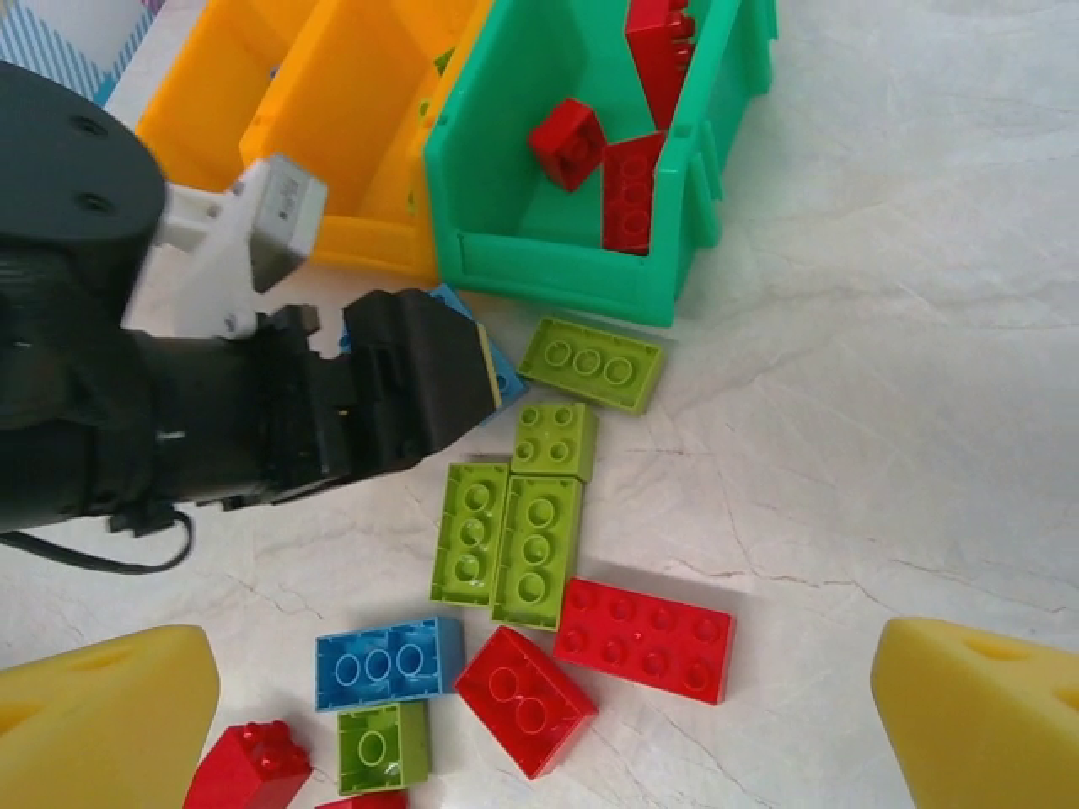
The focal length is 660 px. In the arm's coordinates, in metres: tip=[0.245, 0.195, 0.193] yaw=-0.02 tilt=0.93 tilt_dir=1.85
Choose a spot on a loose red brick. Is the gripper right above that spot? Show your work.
Loose red brick: pixel (644, 637)
Spot straight below the gripper: (714, 681)
Offset right in the image ≈ -0.023 m
Offset up in the image ≈ 0.016 m
Image right, in the arm's axes = (cos(yaw), sin(yaw)) = (cos(-0.02), sin(-0.02)) = (1.000, -0.020)
Image up, in the arm's axes = (-sin(yaw), cos(yaw)) = (0.020, 1.000)
Move = offset right × image right + offset up × image up = -0.023 × (1.000, -0.020) + 0.016 × (0.020, 1.000) = (-0.023, 0.016) m
Target = tip + move = (0.245, 0.195) + (-0.023, 0.016) = (0.222, 0.211) m
Length of the move = √((-0.023)² + 0.016²) = 0.028 m
Lined up (within 0.02 m)? 0.028 ≥ 0.02, so no
